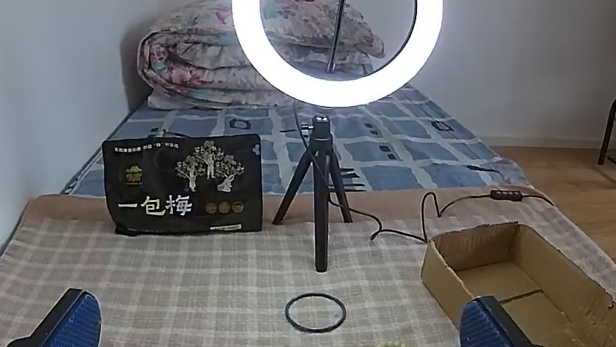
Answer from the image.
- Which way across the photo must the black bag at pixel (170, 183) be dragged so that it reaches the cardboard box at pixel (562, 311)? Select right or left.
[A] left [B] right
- [B] right
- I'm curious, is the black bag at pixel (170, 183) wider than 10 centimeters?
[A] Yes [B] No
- [A] Yes
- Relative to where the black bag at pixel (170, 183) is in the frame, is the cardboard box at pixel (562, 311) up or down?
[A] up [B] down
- [B] down
